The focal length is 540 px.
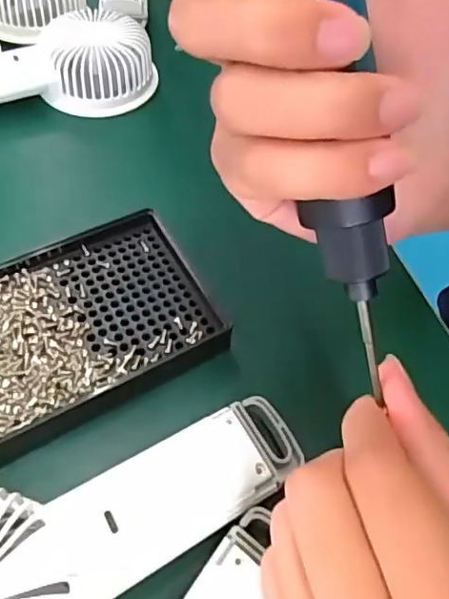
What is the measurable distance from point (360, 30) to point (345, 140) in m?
0.028

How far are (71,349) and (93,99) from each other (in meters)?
0.197

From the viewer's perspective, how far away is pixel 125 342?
271 mm

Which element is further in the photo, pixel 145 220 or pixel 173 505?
pixel 145 220

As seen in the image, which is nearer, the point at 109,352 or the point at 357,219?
the point at 357,219

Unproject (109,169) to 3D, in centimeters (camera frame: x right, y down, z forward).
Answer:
(-7.9, -8.9, 35.7)

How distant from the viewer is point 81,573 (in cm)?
20.3

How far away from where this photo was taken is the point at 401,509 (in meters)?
0.156

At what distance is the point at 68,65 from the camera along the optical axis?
1.166ft

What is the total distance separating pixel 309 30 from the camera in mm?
129

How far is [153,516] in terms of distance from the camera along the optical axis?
223mm

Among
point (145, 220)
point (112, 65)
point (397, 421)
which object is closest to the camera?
point (397, 421)

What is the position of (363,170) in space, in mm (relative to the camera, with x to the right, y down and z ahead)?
(37, -36, 146)

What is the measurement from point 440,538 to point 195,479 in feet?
0.353

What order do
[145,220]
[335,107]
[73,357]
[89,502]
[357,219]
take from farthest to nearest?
[145,220], [73,357], [89,502], [357,219], [335,107]

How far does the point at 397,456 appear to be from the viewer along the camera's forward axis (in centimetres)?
16.4

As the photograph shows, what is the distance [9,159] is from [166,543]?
0.258 meters

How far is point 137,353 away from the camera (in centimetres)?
26.8

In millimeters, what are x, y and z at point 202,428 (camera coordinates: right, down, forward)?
(-10, 54, 244)

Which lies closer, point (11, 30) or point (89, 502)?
point (89, 502)

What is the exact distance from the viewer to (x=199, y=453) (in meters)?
0.239

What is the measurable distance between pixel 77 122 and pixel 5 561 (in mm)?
280

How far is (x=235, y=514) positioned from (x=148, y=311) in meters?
0.104
